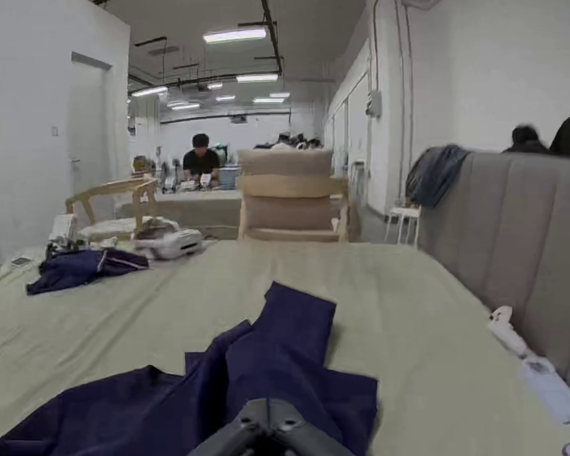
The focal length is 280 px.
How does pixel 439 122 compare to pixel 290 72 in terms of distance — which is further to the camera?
pixel 290 72

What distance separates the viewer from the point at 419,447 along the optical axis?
237 millimetres

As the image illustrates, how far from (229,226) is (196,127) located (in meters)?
6.07

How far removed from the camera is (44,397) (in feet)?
0.87

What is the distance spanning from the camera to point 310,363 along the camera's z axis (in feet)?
1.07

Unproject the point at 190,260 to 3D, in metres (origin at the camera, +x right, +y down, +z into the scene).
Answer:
(-0.301, 0.098, 0.866)

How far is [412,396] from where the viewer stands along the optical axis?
0.32 meters

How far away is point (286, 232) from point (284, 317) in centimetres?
86.4

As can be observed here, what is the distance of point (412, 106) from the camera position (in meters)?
3.36

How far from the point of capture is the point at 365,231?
10.657 ft

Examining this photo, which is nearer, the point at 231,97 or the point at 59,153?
the point at 59,153

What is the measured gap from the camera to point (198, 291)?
64.2 cm

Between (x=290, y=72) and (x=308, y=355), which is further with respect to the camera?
(x=290, y=72)

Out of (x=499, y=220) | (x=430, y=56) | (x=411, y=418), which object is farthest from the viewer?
(x=430, y=56)

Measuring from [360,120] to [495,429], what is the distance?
534.0cm

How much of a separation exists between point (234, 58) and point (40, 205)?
7072mm

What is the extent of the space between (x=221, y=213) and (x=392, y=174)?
250.3 cm

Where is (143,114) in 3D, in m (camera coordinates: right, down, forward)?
(-3.904, -3.391, 7.038)

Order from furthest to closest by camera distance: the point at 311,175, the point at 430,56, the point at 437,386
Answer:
the point at 430,56 > the point at 311,175 > the point at 437,386

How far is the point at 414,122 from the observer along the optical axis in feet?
11.17

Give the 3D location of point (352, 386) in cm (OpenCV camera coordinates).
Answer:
(9.2, 20.3, 32.0)

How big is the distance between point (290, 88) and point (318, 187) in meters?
7.27

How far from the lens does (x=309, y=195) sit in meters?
1.20
